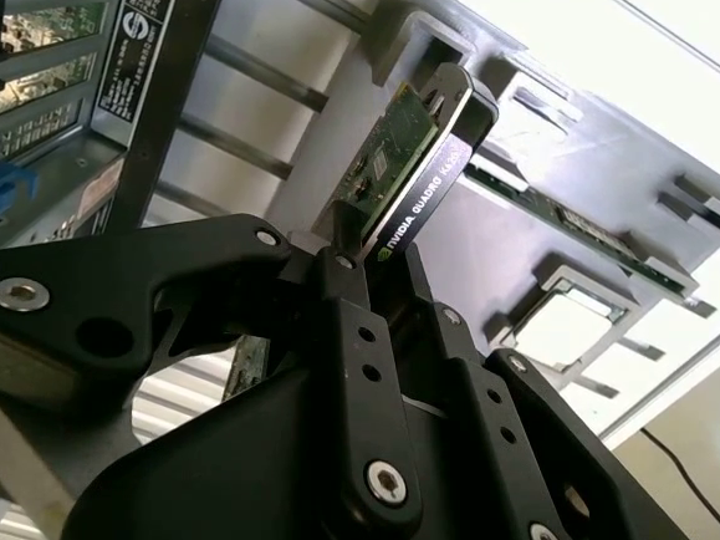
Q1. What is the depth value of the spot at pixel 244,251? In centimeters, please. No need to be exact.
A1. 10 cm

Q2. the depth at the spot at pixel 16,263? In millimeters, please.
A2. 70 mm

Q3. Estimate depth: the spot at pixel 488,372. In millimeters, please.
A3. 102 mm

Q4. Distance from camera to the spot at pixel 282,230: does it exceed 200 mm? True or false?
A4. True

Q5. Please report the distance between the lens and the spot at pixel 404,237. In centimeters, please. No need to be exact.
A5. 14 cm

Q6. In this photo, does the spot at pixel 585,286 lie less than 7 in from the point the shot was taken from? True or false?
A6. False

